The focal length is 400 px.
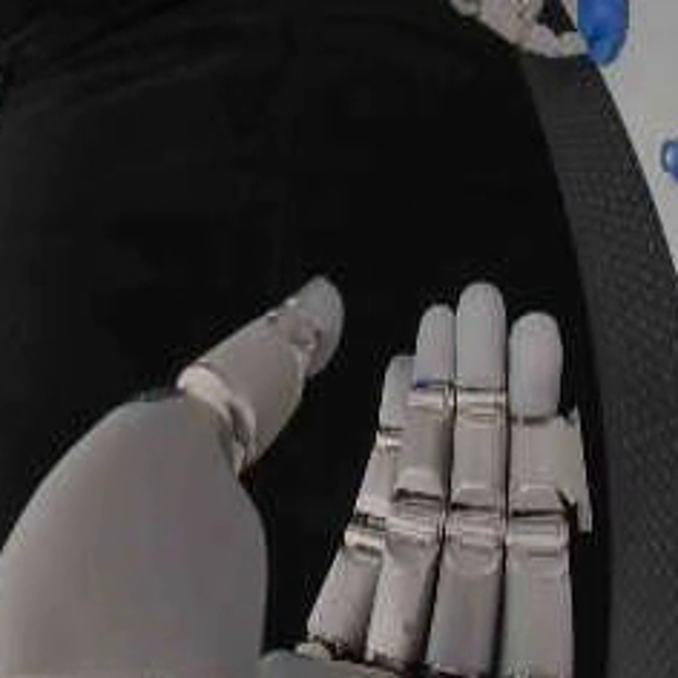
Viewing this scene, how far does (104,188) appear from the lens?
86.4 centimetres

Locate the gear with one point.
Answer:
(601, 15)

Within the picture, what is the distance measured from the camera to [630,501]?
0.24 m

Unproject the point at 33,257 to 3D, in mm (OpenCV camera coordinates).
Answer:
(-778, -207, 821)

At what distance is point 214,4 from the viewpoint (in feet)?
3.68

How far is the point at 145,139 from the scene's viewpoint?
35.62 inches

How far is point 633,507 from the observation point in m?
0.24

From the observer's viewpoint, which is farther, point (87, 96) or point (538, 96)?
point (87, 96)

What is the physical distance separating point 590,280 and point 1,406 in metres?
1.06

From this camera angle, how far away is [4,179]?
99.4cm

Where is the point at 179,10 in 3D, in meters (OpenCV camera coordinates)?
(-0.519, -0.965, 1.173)

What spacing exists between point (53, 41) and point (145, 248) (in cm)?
122.2

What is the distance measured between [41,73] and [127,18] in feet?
1.45

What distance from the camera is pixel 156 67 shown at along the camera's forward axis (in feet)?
3.41

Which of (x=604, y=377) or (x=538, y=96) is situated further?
(x=538, y=96)

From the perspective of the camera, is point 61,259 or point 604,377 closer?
point 604,377

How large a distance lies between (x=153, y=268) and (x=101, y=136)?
51.6 centimetres

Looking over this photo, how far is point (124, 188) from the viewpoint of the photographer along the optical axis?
847mm
